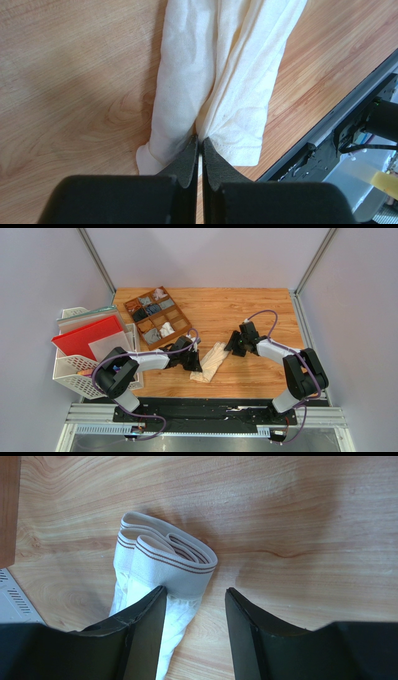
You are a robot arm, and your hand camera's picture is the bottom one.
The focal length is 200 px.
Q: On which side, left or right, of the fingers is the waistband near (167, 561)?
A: Left
